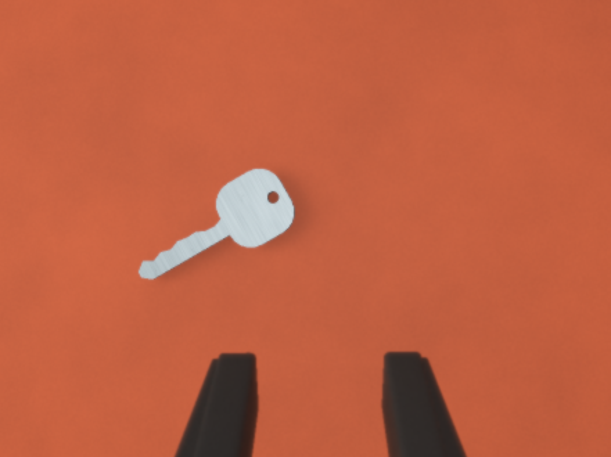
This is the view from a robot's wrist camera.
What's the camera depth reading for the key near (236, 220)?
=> approx. 7.7 in
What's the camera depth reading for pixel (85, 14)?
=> approx. 8.0 in
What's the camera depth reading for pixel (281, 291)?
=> approx. 7.8 in
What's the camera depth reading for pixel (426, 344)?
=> approx. 7.6 in
